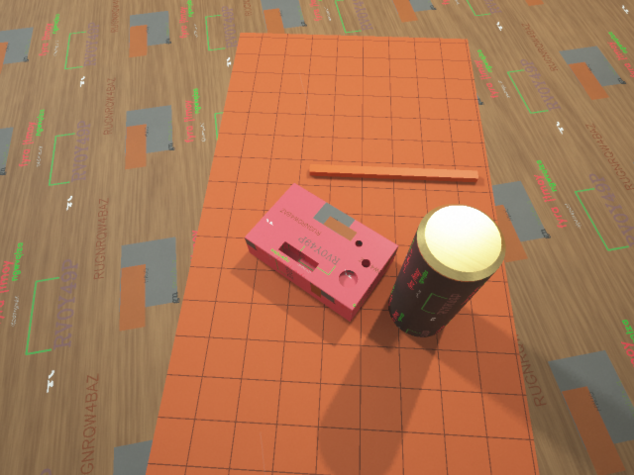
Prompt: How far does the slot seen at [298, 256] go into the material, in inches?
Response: about 0.5 inches

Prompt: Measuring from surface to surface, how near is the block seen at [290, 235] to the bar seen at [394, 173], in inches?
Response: about 1.3 inches

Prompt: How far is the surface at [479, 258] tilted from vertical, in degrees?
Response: about 90°

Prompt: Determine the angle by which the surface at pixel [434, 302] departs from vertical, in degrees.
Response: about 0°

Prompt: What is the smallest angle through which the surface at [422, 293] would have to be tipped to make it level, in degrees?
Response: about 90°

